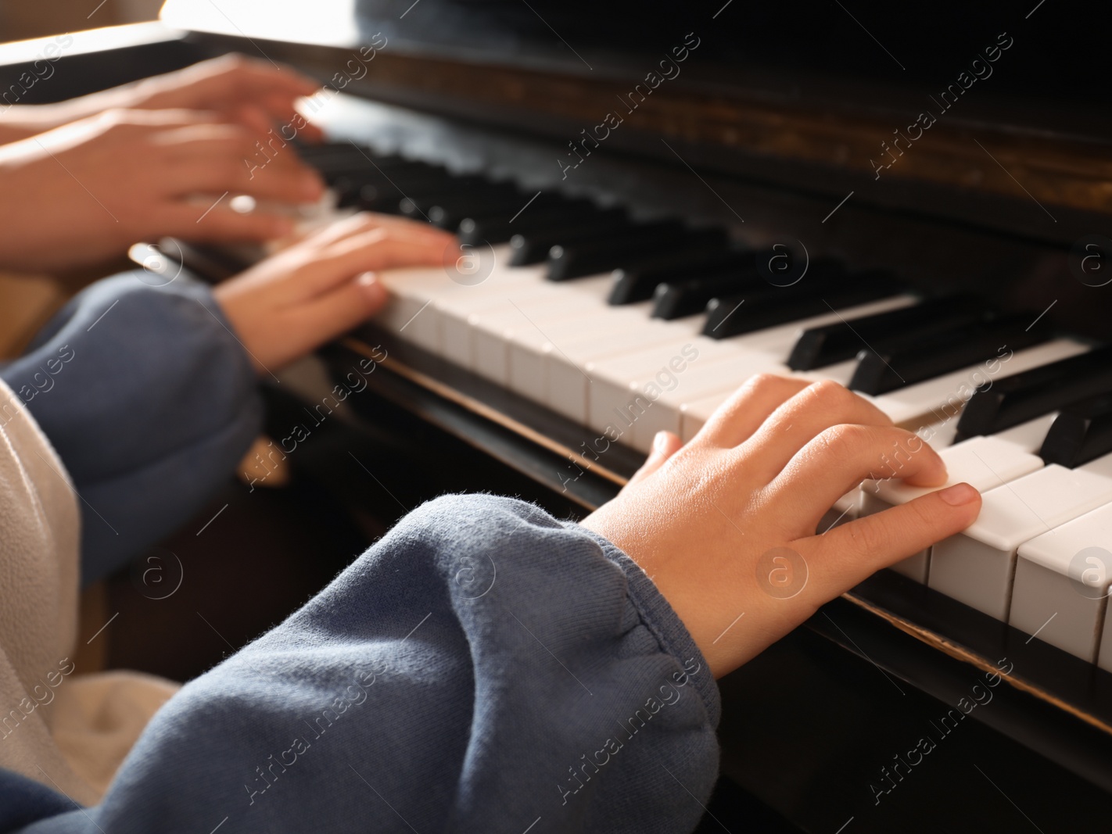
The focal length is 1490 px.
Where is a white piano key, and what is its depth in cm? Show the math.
Location: (965, 384)
Opposite edges: (887, 414), (1082, 344)
Apparent size = √((1082 − 887)² + (414 − 344)²) = 207 px
Real size ≈ 7.3 cm
Depth = focal length × real size / apparent size = 1490 × 7.3 / 207 = 52.5 cm
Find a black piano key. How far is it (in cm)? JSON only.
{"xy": [1056, 385], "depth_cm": 51.1}
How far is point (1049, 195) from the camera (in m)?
0.554
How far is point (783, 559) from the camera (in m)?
0.443
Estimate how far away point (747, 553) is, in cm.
44.5
